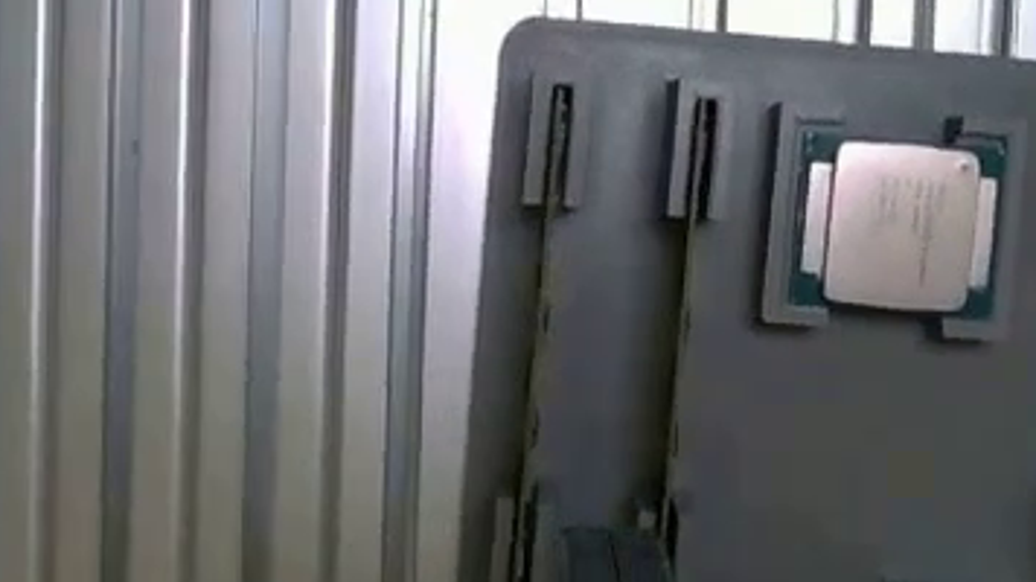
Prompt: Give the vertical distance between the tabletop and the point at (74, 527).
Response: It's 0.0 cm up.

